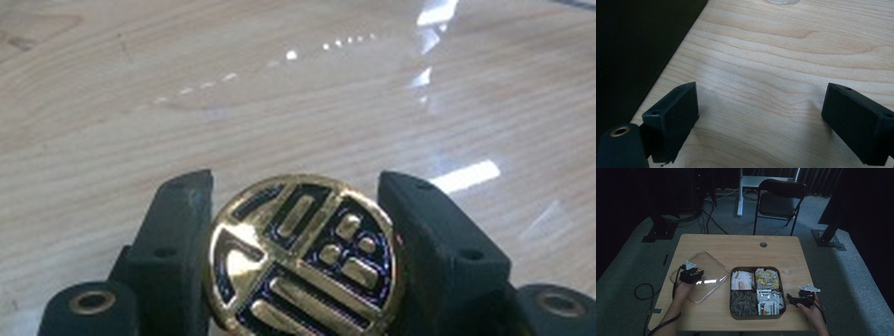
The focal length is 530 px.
- the spot at pixel (62, 273)/the spot at pixel (67, 312) farther from lens: the spot at pixel (62, 273)
- the spot at pixel (345, 282) camera depth: 9 centimeters
- depth of the spot at pixel (406, 106): 17 centimeters
- direct distance the spot at pixel (345, 282)–the spot at pixel (406, 106): 9 centimeters
